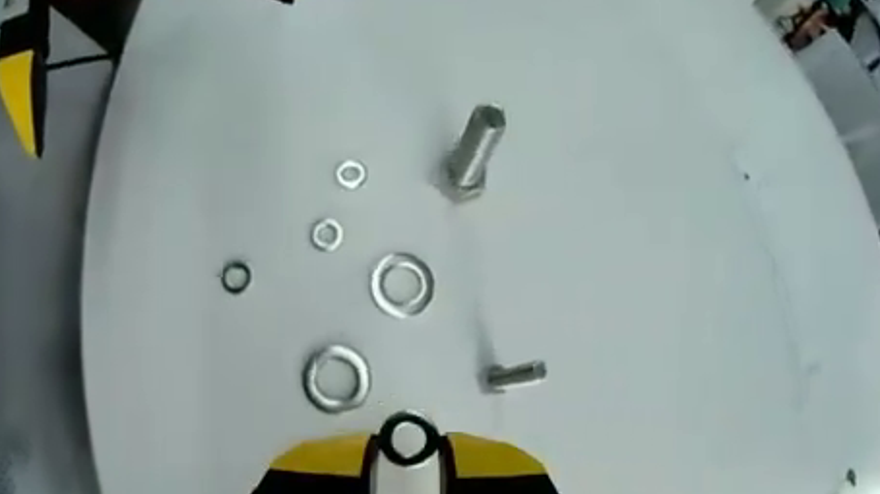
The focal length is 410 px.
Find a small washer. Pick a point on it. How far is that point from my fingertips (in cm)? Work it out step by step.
Where the fingertips would meet: pixel (405, 443), depth ≈ 12.5 cm
Small washer: pixel (336, 353), depth ≈ 21.1 cm
Ahead = object depth - fingertip depth = 21.1 - 12.5 = 8.6 cm
Right of the fingertips ≈ -3.4 cm
Down from the fingertips ≈ -1.0 cm
Distance = sqrt(ahead^2 + right^2 + down^2) = sqrt(8.6^2 + (-3.4)^2 + (-1.0)^2) = 9.3 cm
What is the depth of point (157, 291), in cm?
21.1
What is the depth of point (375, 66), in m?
0.284
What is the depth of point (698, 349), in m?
0.235
